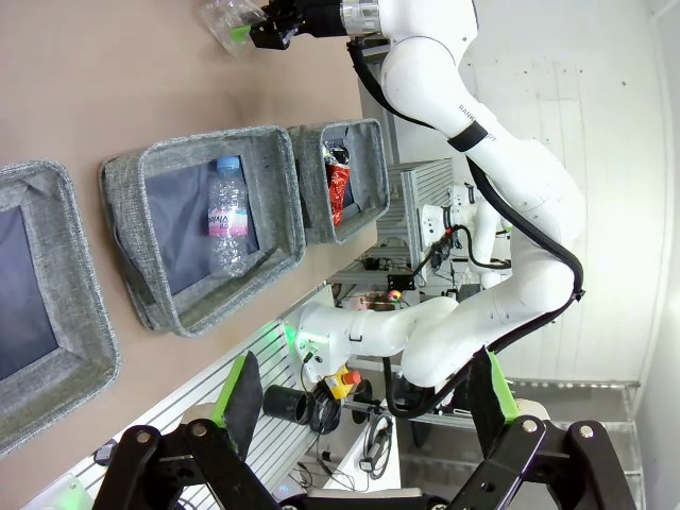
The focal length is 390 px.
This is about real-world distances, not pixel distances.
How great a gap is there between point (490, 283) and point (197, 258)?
1491mm

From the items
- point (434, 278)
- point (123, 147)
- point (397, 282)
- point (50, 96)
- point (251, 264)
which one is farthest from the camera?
point (434, 278)

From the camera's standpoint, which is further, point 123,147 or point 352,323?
point 352,323

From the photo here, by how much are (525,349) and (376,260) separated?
1.823m

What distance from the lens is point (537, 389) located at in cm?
334.1

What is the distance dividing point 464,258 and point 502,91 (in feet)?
5.027

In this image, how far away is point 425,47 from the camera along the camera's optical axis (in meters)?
0.409

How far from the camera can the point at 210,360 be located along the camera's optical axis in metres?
0.538

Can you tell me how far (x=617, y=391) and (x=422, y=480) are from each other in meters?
2.133

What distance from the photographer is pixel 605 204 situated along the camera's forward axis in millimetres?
2633

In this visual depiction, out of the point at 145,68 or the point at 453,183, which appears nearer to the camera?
the point at 145,68

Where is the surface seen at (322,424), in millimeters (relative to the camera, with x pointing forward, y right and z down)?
(1042, -62, 469)

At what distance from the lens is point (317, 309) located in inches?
39.08

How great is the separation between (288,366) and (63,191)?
74.7 cm

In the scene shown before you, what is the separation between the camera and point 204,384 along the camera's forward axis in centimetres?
69.1

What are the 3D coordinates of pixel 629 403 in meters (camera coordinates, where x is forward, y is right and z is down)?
(2.785, 2.718, 1.355)

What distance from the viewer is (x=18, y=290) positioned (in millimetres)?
286

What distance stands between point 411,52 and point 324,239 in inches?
15.02

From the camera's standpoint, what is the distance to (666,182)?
231.1 cm

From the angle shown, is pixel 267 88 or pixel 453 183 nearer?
pixel 267 88

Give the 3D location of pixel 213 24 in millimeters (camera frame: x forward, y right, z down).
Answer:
(498, -204, -366)

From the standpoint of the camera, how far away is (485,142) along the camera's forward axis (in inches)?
16.83

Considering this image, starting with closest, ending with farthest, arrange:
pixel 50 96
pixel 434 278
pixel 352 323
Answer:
pixel 50 96 < pixel 352 323 < pixel 434 278
